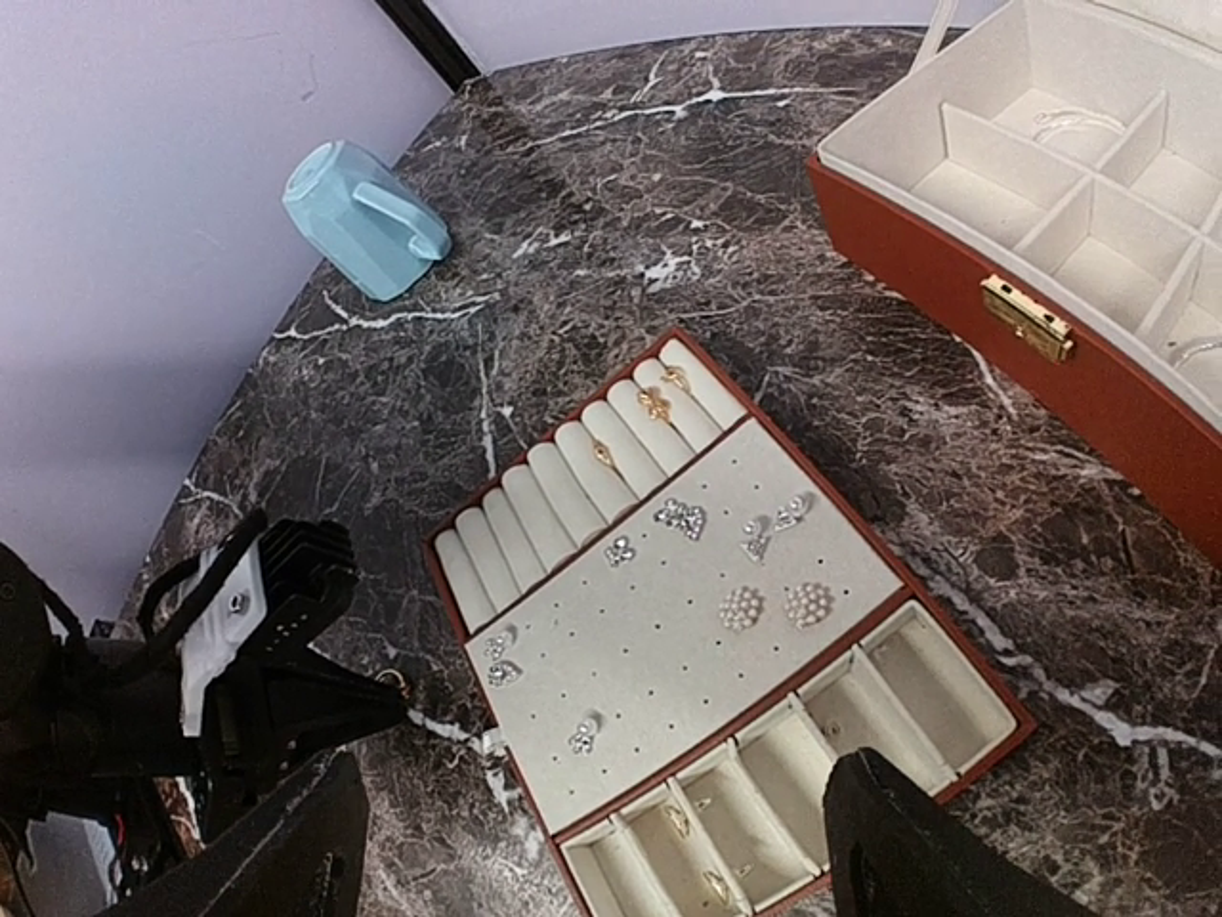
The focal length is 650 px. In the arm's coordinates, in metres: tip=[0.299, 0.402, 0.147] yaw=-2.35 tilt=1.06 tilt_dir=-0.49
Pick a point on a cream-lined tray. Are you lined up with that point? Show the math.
Cream-lined tray: pixel (684, 625)
Where the gripper would land if lowered vertically: (772, 795)
Offset right in the image: about -0.024 m
Offset up in the image: about 0.060 m
Image right, in the arm's axes = (cos(yaw), sin(yaw)) = (cos(-2.35), sin(-2.35)) = (-0.703, -0.711)
Image up, in the arm's axes = (-sin(yaw), cos(yaw)) = (0.711, -0.703)
Move = offset right * image right + offset up * image up = -0.024 * (-0.703, -0.711) + 0.060 * (0.711, -0.703) = (0.060, -0.025) m
New position = tip + move = (0.299, 0.402) + (0.060, -0.025) = (0.359, 0.377) m
Distance to move = sqrt(0.060^2 + (-0.025)^2) = 0.065 m
Lined up (within 0.02 m)? 0.065 >= 0.02, so no
